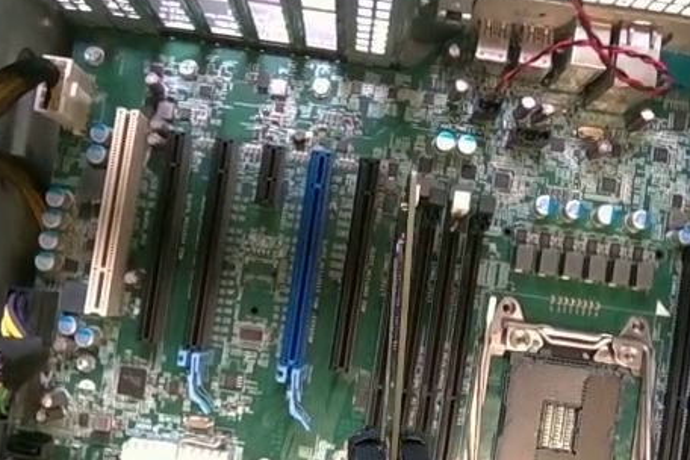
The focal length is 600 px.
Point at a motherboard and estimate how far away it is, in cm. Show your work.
Location: (282, 230)
Opposite edges: (37, 287), (687, 303)
Size in the image = √((687 − 37)² + (303 − 287)²) = 650 px
Physical size ≈ 27.9 cm
Distance = focal length × physical size / size in the image = 600 × 27.9 / 650 = 25.8 cm
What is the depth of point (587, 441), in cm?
25.2
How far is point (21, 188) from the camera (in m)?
0.243
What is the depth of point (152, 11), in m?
0.239
